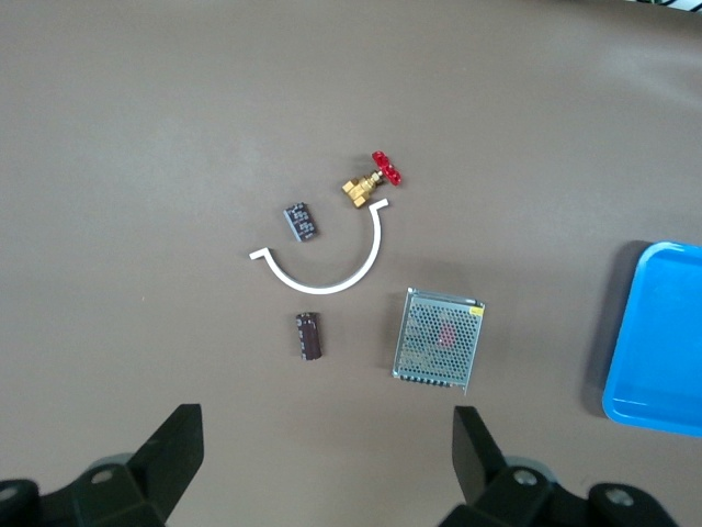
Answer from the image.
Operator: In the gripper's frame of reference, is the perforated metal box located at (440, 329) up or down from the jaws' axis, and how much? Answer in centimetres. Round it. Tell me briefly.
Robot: You'd move 6 cm down.
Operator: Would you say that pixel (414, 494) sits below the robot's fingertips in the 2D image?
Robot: Yes.
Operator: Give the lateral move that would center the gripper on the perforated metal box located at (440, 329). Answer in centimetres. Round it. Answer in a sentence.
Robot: Measured sideways from the fingers, the position of the perforated metal box located at (440, 329) is 12 cm to the right.
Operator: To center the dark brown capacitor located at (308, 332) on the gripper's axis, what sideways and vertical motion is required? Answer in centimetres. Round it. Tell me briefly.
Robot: Move 5 cm to the left and 6 cm down.
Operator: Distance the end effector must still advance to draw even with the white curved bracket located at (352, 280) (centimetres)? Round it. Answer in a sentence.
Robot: In the pointing direction, the distance still to close between the jaws and the white curved bracket located at (352, 280) is 41 cm.
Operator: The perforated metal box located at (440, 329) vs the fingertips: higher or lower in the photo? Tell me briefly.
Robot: The perforated metal box located at (440, 329) is higher in the photo.
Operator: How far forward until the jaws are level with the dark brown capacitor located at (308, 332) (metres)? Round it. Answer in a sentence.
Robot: The approach depth from the fingertips to the dark brown capacitor located at (308, 332) is about 0.42 m.
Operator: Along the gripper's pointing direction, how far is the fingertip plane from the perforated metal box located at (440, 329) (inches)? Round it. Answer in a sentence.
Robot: For the fingertips to be even with the perforated metal box located at (440, 329), the arm must advance 16 in.
